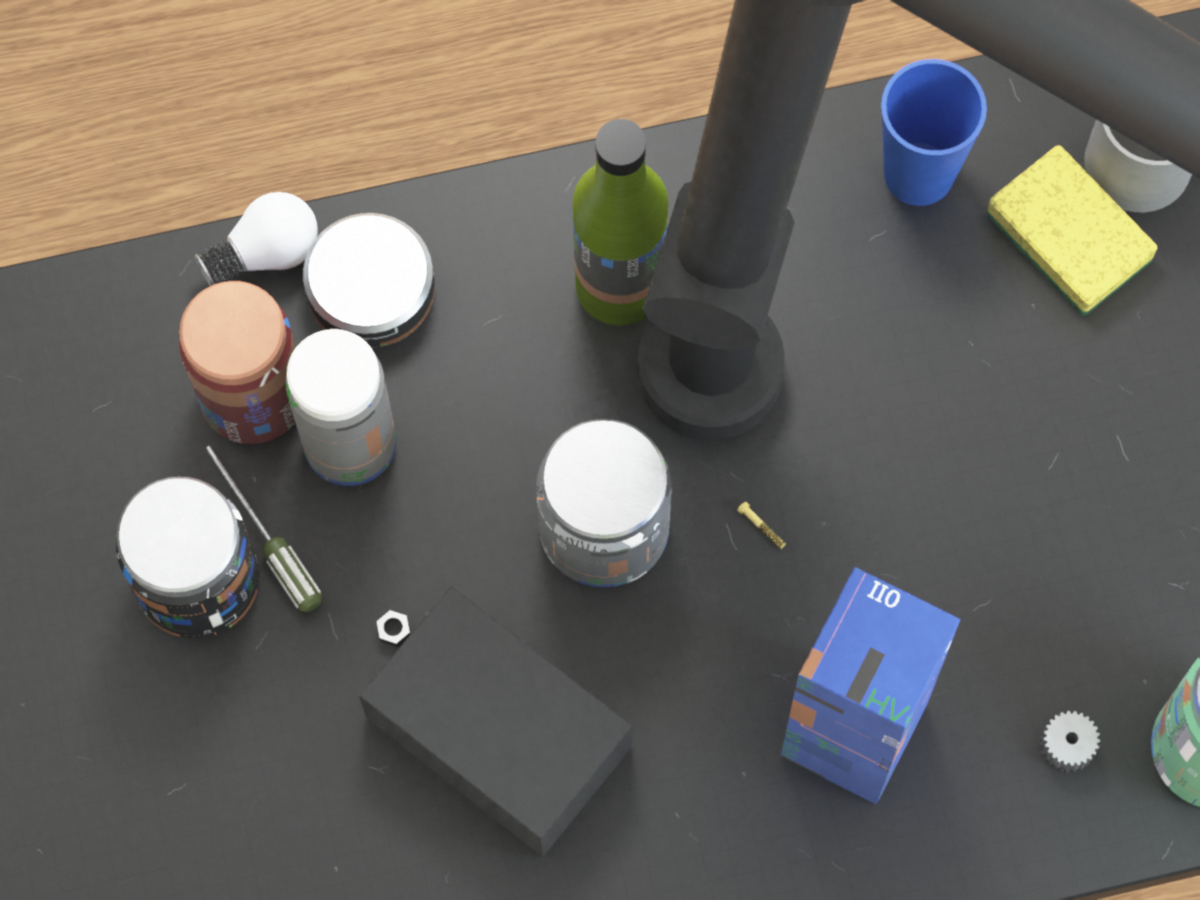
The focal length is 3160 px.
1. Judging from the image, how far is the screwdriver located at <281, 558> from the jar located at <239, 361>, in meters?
0.15 metres
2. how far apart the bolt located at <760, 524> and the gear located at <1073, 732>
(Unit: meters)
0.24 metres
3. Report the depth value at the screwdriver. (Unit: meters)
2.03 metres
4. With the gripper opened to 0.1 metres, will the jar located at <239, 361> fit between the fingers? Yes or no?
Yes
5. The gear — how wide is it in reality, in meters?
0.03 metres
